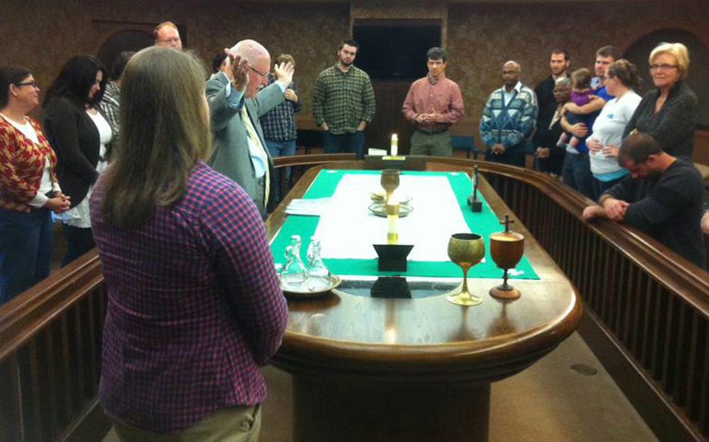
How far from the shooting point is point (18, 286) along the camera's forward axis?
10.7 feet

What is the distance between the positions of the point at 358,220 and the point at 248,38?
715cm

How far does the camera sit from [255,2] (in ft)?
30.3

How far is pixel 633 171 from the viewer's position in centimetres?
313

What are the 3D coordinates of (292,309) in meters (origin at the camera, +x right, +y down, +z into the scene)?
(-0.17, 0.25, 1.97)

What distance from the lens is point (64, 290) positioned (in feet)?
7.78

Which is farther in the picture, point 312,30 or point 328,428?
point 312,30

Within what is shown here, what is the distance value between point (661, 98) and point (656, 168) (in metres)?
0.97

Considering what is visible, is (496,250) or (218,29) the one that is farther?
(218,29)

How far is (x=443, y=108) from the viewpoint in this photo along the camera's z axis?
6.45 meters

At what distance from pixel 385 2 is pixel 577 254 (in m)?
5.93

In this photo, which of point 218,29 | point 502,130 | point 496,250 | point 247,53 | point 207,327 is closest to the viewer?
point 207,327

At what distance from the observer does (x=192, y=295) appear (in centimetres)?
135

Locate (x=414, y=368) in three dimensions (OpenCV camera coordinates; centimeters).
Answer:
(15, 36, 173)

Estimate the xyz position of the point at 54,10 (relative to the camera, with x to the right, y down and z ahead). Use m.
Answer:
(-3.70, -2.60, 8.71)

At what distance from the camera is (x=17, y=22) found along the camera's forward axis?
8.50 metres

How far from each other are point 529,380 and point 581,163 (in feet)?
7.74

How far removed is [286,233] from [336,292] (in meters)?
0.74

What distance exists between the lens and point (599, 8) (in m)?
9.13

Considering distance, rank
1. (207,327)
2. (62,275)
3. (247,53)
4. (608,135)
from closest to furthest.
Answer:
(207,327) < (62,275) < (247,53) < (608,135)

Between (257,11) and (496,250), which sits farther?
(257,11)

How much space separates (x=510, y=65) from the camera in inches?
237

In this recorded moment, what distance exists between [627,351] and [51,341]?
2386mm
